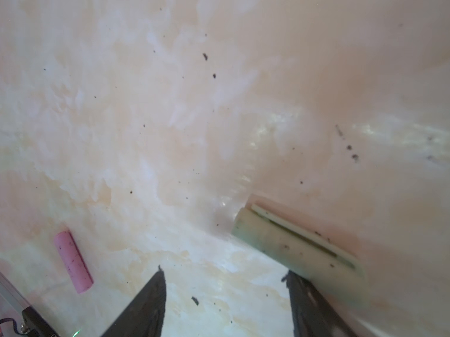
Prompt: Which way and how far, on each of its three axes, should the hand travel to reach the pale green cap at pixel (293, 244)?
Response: I'd say 30 mm to the right, 21 mm up and 1 mm forward.

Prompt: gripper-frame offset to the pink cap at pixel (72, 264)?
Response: The hand-frame displacement from the fingertips to the pink cap at pixel (72, 264) is 145 mm to the left, 74 mm down and 69 mm forward.

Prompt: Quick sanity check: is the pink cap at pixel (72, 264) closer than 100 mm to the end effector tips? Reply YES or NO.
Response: NO

